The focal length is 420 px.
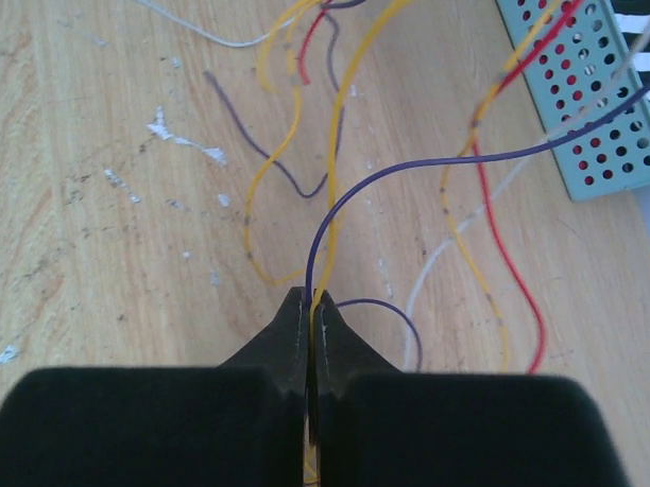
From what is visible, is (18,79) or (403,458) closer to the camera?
(403,458)

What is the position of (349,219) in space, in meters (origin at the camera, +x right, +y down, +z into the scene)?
(0.015, -0.014, 0.247)

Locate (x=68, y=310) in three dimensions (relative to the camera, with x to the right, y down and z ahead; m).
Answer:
(-0.101, 0.026, 0.161)

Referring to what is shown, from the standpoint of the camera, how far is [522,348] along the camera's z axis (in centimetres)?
30.3

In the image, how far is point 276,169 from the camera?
8.98 inches

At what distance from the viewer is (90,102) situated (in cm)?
18.5

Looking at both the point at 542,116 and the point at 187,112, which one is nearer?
the point at 187,112

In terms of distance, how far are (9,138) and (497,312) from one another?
0.976 ft

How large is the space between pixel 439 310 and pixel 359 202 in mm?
87

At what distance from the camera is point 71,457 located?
29mm

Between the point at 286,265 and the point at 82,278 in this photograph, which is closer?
the point at 82,278

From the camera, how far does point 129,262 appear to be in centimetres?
17.7

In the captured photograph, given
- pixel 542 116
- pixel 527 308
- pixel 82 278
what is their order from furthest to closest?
pixel 542 116, pixel 527 308, pixel 82 278

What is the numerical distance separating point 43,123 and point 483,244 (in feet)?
0.907

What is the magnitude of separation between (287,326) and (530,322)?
27.2cm

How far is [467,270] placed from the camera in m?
0.292

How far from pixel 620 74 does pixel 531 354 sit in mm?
234

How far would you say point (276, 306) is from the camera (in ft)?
0.684

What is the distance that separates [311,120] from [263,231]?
0.079m

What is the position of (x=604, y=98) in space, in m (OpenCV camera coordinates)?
(0.235, -0.122, 0.349)

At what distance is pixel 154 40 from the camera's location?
208mm

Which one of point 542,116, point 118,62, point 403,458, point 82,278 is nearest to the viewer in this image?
point 403,458

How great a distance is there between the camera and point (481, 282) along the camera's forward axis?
0.296 metres
